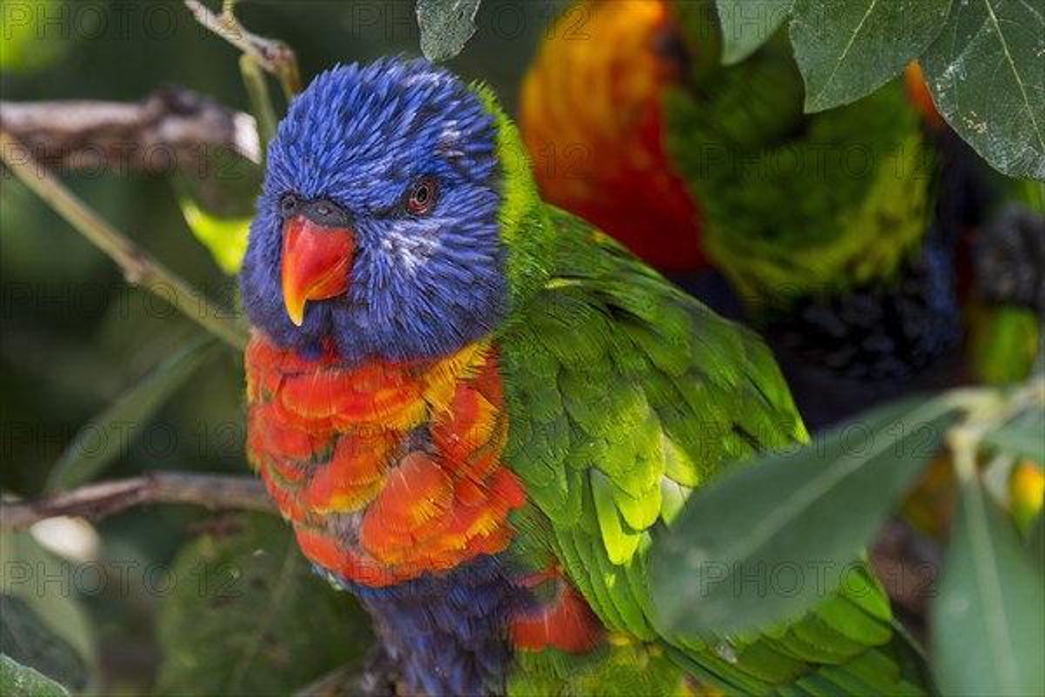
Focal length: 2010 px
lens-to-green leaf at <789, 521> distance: 35.5 cm.
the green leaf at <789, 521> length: 6.3 cm.
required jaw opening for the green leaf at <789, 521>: 2.6 cm.
